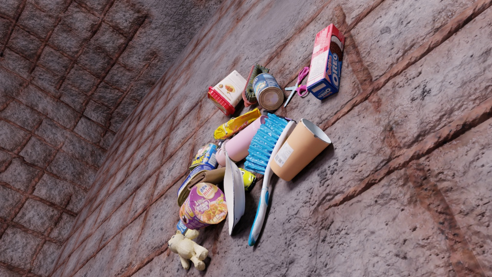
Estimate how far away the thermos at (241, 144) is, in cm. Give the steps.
Edges: (215, 155), (267, 117)
True size across the line of sight ≈ 17.9 cm
Size in pixels = sqrt((267 - 215)^2 + (155 - 117)^2) = 64 px
Focal length ≈ 350 px
Depth = focal length * true size / size in pixels = 350 * 17.9 / 64 = 97.9 cm
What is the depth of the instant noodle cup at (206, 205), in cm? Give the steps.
Edges: (179, 209), (227, 209)
True size across the line of sight ≈ 12.6 cm
Size in pixels = 227 - 179 = 48 px
Depth = focal length * true size / size in pixels = 350 * 12.6 / 48 = 91.9 cm
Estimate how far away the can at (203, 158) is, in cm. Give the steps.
Edges: (189, 167), (216, 166)
True size across the line of sight ≈ 8.8 cm
Size in pixels = sqrt((216 - 189)^2 + (167 - 166)^2) = 27 px
Depth = focal length * true size / size in pixels = 350 * 8.8 / 27 = 114.1 cm
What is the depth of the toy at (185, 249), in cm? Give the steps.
Edges: (188, 229), (188, 268)
True size across the line of sight ≈ 9.8 cm
Size in pixels = 268 - 229 = 39 px
Depth = focal length * true size / size in pixels = 350 * 9.8 / 39 = 87.9 cm
